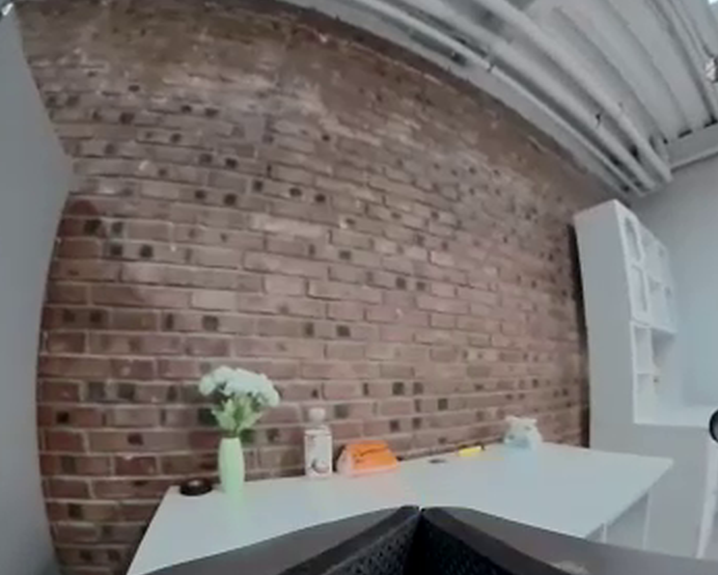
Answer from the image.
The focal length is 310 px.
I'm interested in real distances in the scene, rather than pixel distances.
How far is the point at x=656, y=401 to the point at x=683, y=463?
About 50.2 cm, straight-line.
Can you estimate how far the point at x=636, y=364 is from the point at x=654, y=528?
80.0 cm or so.
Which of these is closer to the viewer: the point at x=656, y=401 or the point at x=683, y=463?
The point at x=683, y=463 is the nearer one.
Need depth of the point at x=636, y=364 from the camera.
The camera is 108.5 cm from the point at x=636, y=364.
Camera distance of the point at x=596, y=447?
Estimated at 114.6 cm.
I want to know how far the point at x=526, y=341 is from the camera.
122.1 cm.
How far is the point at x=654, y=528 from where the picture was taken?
Roughly 73.6 cm.
